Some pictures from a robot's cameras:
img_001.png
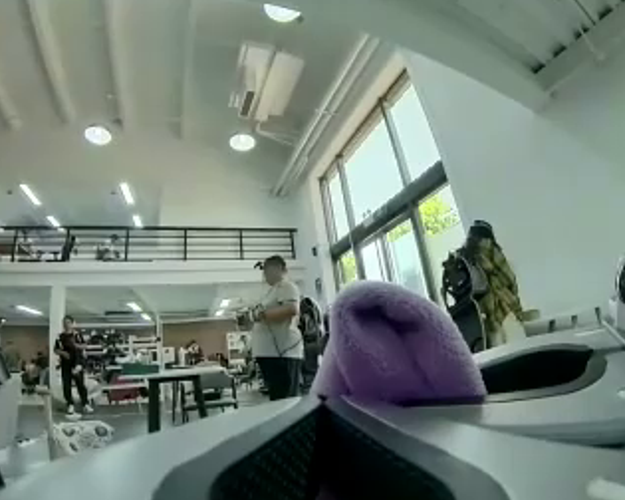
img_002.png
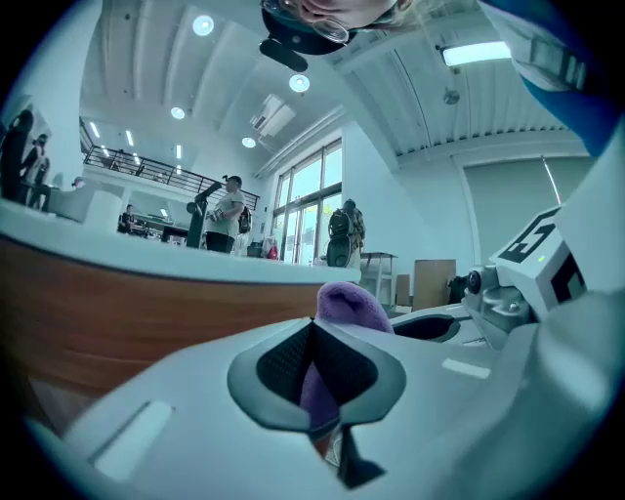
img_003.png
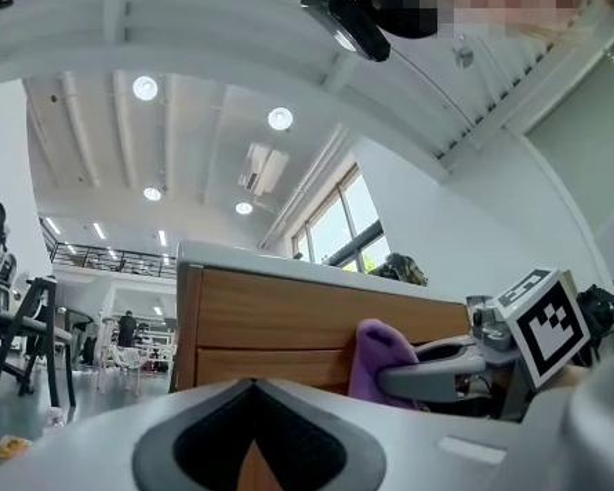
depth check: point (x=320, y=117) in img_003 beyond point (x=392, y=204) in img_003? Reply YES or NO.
YES.
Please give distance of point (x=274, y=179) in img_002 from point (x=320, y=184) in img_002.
Approximately 2.78 m.
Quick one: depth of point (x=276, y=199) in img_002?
The depth is 6.16 m.
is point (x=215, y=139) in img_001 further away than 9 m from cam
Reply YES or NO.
NO.
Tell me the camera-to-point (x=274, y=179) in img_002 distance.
Looks like 6.14 m.
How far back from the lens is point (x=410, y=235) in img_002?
Roughly 2.24 m from the viewpoint.
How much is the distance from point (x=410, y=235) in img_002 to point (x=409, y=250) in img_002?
I'd say 0.27 m.
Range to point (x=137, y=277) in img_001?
The depth is 5.70 m.
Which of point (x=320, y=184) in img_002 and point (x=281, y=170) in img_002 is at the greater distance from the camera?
Point (x=281, y=170) in img_002, by depth.
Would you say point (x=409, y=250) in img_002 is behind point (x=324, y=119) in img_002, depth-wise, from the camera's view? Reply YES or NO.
NO.
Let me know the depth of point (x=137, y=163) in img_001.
Depth: 6.43 m.
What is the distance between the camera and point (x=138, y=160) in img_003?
About 5.29 m.
